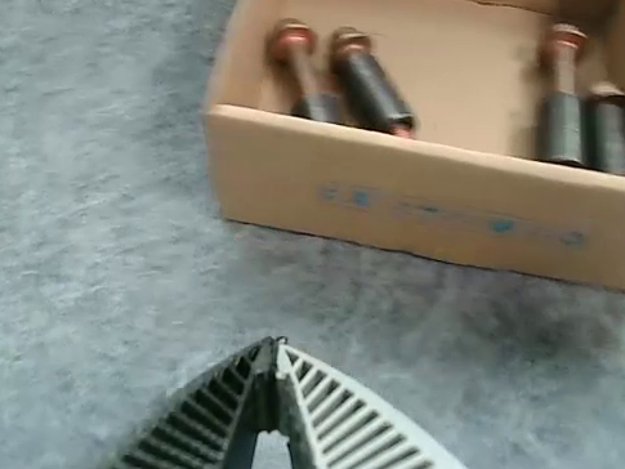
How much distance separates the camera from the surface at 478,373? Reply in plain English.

That's 17.9cm.

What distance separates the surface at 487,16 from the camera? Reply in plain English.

27.0cm or so.

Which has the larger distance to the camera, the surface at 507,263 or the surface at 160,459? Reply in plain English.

The surface at 507,263.

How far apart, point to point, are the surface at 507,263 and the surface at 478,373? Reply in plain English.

That's roughly 3.9cm.

